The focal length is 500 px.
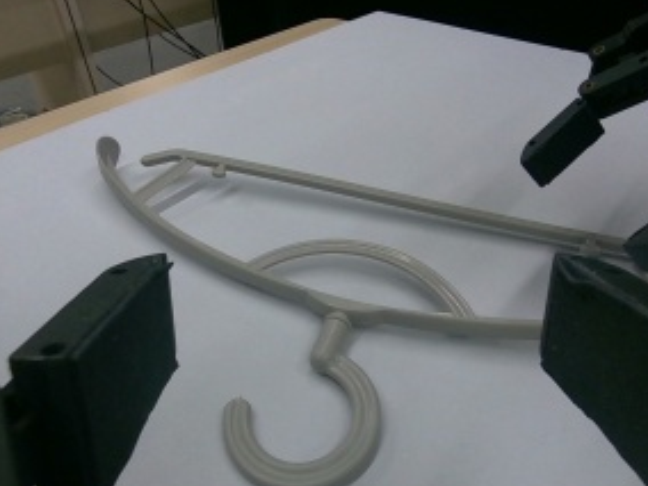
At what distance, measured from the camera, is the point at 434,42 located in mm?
555

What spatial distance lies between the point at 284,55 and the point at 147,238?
319 mm

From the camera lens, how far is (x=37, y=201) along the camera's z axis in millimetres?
341

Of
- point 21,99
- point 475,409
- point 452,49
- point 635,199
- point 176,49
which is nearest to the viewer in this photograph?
point 475,409

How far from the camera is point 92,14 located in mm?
1538

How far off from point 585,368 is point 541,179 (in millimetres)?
192

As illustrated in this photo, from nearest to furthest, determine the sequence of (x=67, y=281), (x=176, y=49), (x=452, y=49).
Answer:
(x=67, y=281) → (x=452, y=49) → (x=176, y=49)

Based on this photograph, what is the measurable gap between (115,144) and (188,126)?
0.219ft

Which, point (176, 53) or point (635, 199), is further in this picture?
point (176, 53)

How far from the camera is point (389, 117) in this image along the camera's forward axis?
42.1 cm

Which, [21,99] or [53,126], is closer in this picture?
[53,126]

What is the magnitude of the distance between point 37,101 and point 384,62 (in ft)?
6.579

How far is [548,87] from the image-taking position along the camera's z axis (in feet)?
1.479

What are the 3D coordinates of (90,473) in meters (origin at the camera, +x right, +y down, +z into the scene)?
(-0.033, 0.033, 0.069)

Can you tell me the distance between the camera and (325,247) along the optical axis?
0.938ft

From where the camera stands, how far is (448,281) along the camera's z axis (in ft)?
0.891

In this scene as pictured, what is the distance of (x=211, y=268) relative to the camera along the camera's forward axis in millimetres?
284

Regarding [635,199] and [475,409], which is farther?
[635,199]

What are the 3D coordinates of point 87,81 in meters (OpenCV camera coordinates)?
(-0.782, -0.536, 1.629)

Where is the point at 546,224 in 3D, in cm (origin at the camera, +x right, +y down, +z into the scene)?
(13.0, -1.1, 29.0)

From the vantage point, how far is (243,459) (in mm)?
194

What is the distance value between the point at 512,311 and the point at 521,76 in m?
0.305

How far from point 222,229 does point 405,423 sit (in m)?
0.166
